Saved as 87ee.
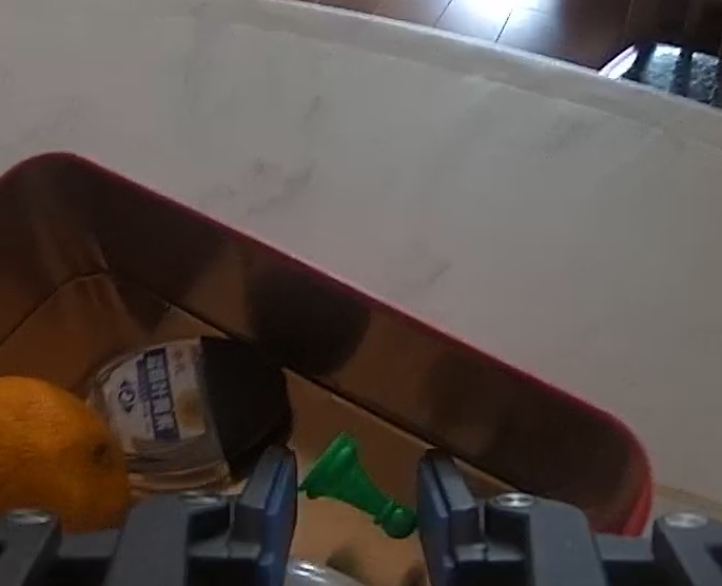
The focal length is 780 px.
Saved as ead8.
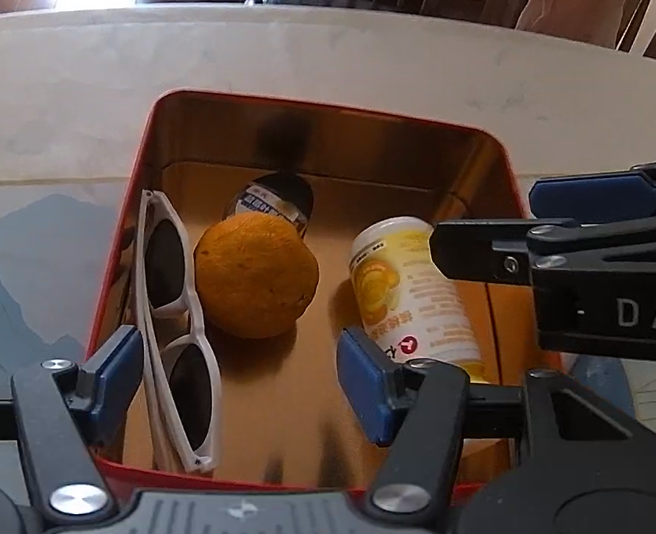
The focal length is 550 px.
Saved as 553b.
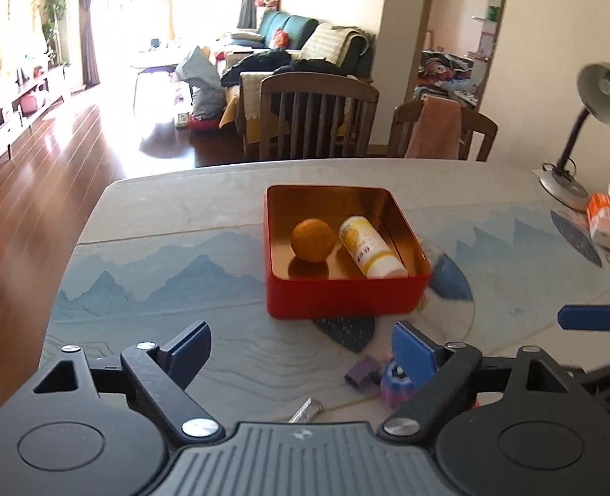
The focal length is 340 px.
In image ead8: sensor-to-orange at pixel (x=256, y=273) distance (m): 0.217
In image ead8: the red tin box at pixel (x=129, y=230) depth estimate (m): 0.212
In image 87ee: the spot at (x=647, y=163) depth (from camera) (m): 0.300
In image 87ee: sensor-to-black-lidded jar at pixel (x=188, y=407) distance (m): 0.197
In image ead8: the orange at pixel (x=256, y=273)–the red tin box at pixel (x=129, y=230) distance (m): 0.055
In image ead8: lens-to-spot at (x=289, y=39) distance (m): 0.395
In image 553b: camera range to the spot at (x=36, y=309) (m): 1.154
